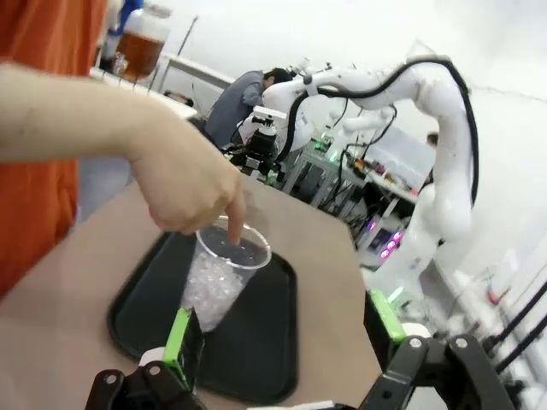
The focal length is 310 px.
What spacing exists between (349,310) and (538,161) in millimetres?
2989

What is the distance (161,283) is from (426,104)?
2.233ft

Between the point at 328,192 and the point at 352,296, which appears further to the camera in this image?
the point at 328,192

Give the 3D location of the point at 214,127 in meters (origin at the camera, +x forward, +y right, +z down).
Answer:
(2.322, -0.532, -0.745)

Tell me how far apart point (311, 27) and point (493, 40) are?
2.630 metres

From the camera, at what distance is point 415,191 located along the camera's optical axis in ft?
8.664

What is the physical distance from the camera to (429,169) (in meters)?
2.248

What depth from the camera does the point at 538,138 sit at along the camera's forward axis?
2267 millimetres

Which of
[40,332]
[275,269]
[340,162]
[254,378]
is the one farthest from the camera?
[340,162]

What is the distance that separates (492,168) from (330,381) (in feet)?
11.546

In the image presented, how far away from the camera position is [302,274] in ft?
2.095

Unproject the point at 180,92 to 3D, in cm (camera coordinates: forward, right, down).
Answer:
(370.5, -134.9, -171.8)

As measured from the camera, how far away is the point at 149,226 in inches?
20.80

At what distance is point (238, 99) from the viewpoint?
2.260 meters

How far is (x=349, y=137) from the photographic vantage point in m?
2.550

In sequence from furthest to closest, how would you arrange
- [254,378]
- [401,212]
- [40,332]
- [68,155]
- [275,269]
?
[401,212], [275,269], [254,378], [40,332], [68,155]

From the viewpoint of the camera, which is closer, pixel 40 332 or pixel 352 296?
pixel 40 332

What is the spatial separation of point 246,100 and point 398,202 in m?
1.677

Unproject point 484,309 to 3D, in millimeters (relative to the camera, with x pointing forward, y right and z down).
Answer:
(1080, 862, 375)

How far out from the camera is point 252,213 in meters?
0.754

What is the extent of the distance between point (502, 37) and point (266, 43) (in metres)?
3.385

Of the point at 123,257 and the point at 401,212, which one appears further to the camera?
the point at 401,212

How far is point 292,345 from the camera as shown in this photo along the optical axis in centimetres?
45.1
